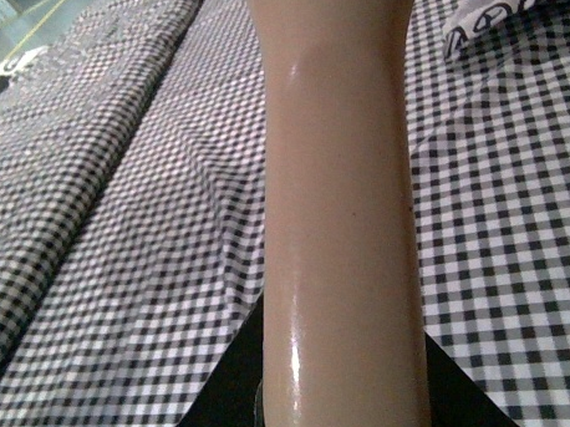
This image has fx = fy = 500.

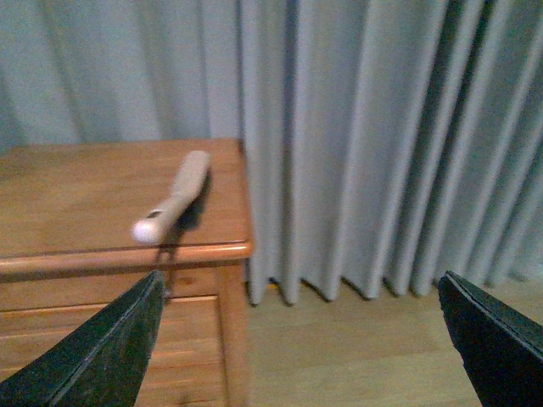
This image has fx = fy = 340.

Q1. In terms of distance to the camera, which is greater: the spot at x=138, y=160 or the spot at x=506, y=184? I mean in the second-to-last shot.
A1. The spot at x=138, y=160.

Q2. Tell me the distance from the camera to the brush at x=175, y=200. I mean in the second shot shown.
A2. 39.9 cm.

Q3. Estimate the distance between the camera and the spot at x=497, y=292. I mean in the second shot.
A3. 114.1 cm.

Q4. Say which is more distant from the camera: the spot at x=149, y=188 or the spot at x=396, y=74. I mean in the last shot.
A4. The spot at x=396, y=74.

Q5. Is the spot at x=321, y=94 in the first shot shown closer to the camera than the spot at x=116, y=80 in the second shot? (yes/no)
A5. Yes.

